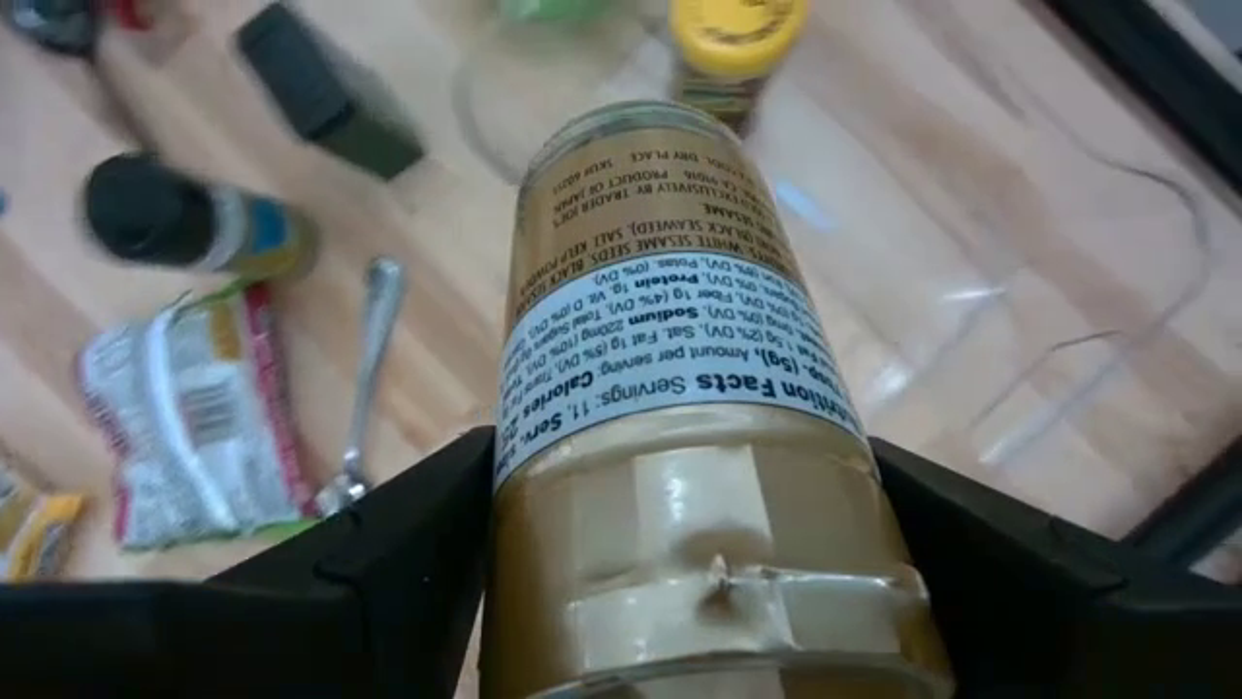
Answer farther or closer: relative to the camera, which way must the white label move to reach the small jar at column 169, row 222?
farther
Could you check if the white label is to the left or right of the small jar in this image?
right
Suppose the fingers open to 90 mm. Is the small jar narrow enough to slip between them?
yes
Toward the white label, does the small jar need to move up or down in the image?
down
